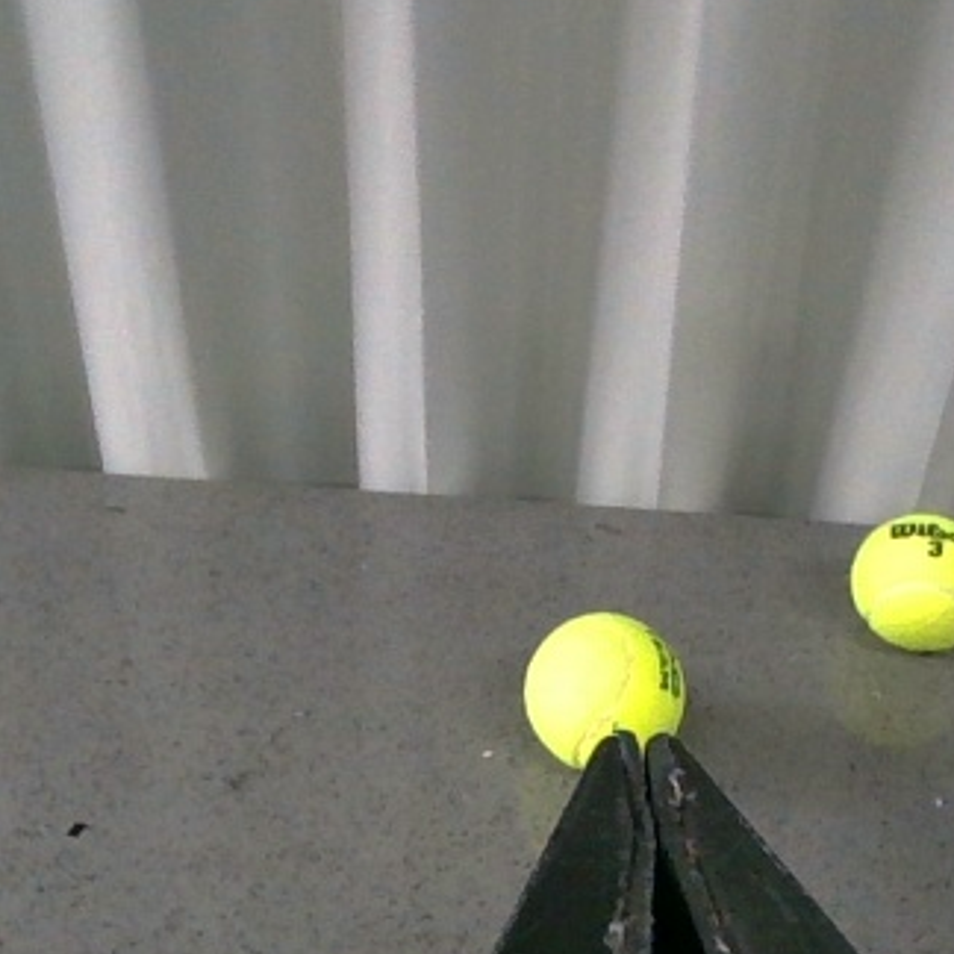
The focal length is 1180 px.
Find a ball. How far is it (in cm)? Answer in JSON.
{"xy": [605, 672], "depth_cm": 46.7}
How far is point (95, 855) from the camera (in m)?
0.448
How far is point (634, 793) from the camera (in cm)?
8.9
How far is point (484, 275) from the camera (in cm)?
64.5
